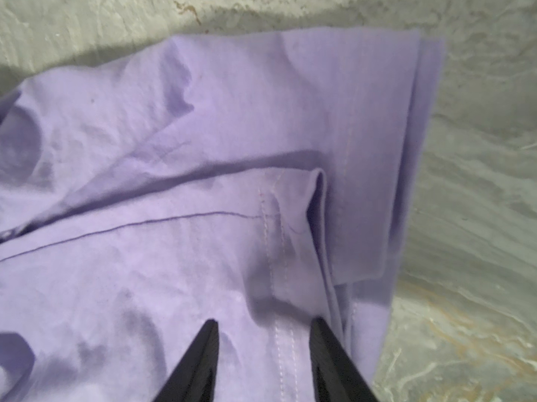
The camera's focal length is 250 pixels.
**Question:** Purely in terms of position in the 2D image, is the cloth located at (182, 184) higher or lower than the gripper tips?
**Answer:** Higher

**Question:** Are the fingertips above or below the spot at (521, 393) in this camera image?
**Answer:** Above

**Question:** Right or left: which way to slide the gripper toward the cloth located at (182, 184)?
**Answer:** Left

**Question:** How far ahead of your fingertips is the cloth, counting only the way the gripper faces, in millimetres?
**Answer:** About 39 mm

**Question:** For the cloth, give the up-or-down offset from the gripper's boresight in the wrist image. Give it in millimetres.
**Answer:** Up: 40 mm

